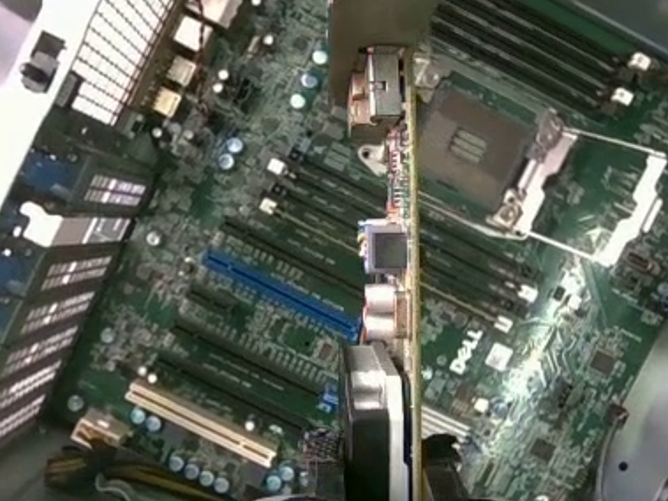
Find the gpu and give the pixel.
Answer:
(386, 261)

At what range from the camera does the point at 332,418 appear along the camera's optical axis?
37.9 cm

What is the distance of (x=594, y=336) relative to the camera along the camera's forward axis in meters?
0.38

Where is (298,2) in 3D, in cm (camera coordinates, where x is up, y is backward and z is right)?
(13.3, -37.2, -1.9)

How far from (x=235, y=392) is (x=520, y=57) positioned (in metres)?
0.24

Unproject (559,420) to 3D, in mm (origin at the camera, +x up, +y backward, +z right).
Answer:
(-94, -382, 125)

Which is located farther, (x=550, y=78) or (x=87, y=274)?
(x=550, y=78)

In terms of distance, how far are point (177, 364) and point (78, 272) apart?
0.08 meters

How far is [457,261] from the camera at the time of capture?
376mm

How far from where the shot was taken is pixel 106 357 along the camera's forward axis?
14.88 inches

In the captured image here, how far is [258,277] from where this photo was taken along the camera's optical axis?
0.37 metres

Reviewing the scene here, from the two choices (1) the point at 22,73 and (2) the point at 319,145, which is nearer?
(1) the point at 22,73

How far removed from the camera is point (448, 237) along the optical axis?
1.234ft

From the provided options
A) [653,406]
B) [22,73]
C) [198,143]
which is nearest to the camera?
[22,73]

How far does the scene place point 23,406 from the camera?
1.108 ft

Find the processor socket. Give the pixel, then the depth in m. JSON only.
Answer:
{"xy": [485, 149], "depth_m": 0.374}

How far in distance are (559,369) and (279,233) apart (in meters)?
0.17

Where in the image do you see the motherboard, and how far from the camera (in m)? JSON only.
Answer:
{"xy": [608, 200], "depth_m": 0.378}

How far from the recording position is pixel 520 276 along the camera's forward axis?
1.232 ft

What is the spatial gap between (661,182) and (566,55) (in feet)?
0.29
